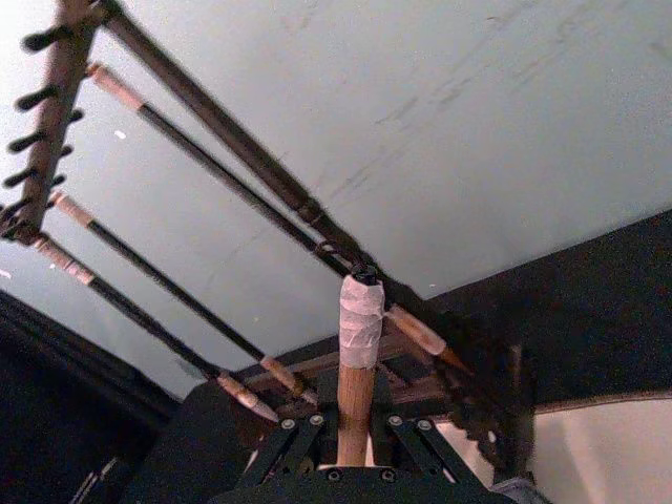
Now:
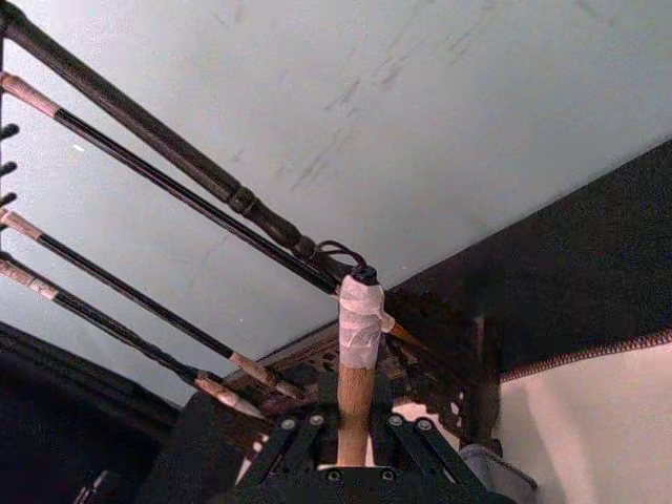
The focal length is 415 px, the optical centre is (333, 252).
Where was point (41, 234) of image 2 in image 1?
[92, 220]
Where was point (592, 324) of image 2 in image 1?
[636, 367]
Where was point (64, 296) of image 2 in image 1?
[99, 282]
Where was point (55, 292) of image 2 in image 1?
[91, 277]
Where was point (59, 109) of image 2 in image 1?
[144, 103]
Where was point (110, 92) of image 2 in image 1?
[197, 92]
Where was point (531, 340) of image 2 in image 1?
[568, 375]
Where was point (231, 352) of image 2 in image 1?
[262, 355]
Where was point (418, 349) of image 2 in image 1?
[462, 373]
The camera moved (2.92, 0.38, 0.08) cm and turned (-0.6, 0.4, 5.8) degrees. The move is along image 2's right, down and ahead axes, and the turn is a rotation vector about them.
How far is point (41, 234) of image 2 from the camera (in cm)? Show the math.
Same point in image 1: (92, 220)
Lens distortion: small
Without the rotation = (92, 220) rotated by (0.6, -0.4, -5.8) degrees = (86, 240)
Disparity in x = 86 - 41 = 45 px
Pixels from centre = 86 - 333 = -247 px
Depth = (focal length * move right - pixels from centre * move ahead) / disparity = (415 * 2.92 - (-247) * 0.08) / 45 = (1211.8 - (-19.76)) / 45 = 1231.56 / 45 = 27.4 cm
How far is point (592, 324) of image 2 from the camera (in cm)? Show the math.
Same point in image 1: (636, 367)
Lens distortion: small
Without the rotation = (636, 367) rotated by (0.6, -0.4, -5.8) degrees = (641, 331)
Disparity in x = 641 - 592 = 49 px
Pixels from centre = 641 - 333 = 308 px
Depth = (focal length * move right - pixels from centre * move ahead) / disparity = (415 * 2.92 - 308 * 0.08) / 49 = (1211.8 - 24.64) / 49 = 1187.16 / 49 = 24.2 cm
